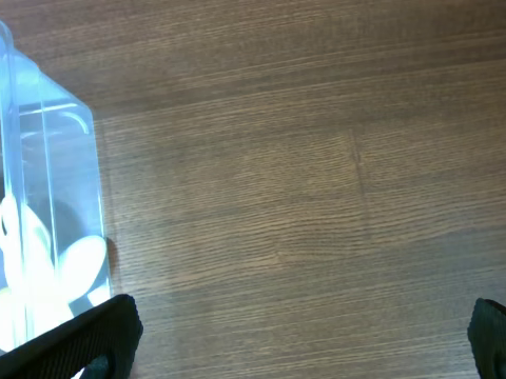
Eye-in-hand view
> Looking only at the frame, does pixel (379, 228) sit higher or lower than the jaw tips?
higher
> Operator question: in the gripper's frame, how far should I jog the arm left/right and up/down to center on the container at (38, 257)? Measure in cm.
left 19 and down 7
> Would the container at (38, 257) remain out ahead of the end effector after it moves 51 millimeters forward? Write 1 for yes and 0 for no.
1
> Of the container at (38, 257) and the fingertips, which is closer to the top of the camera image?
the container at (38, 257)
